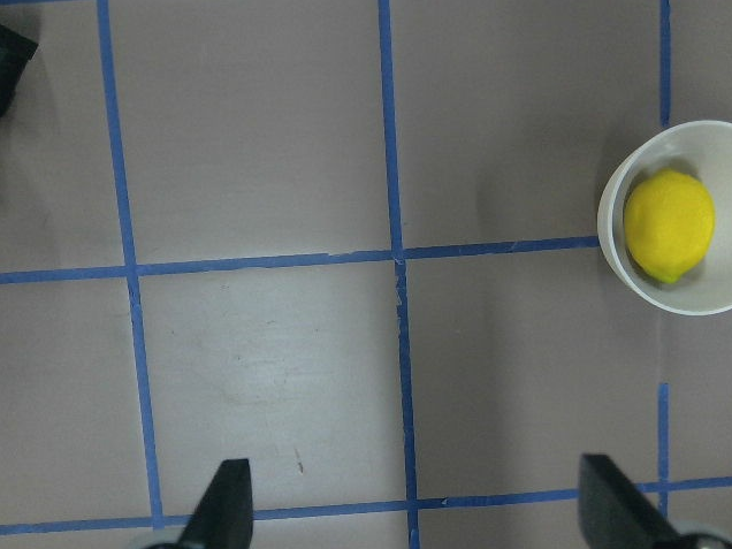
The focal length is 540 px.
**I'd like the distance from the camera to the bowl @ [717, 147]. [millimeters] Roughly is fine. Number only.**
449

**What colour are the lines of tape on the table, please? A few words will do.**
They are blue.

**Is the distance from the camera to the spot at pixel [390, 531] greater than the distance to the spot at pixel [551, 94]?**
yes

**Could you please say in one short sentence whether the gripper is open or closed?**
The gripper is open.

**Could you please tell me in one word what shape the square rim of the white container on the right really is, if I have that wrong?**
Round

